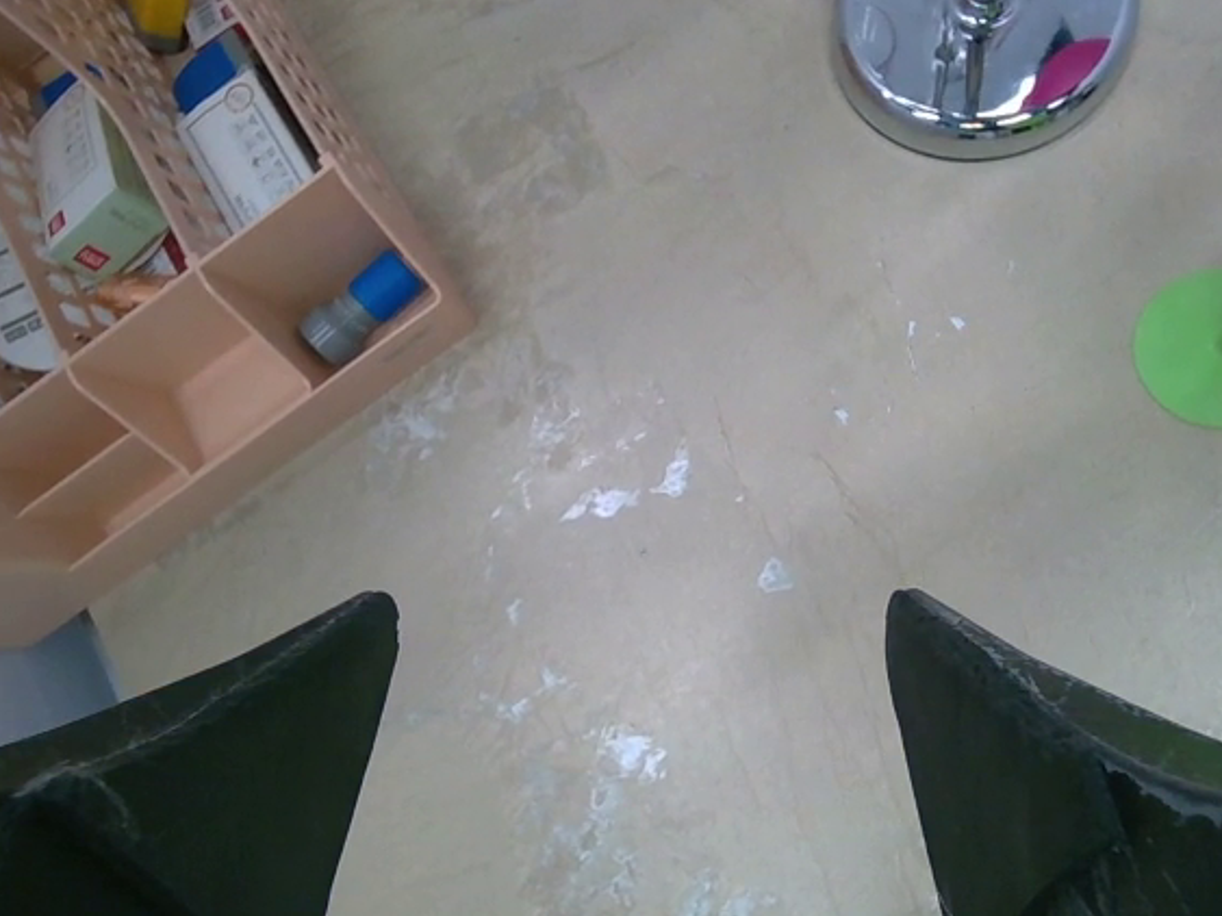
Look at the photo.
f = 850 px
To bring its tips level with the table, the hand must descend 26.9 cm.
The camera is 41.5 cm above the table.
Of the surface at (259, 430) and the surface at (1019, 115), the surface at (259, 430) is higher.
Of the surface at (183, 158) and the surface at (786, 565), the surface at (786, 565) is lower.
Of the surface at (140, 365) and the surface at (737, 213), the surface at (737, 213) is lower.
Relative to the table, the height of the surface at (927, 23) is 1.9 cm.
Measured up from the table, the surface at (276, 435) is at 3.1 cm.
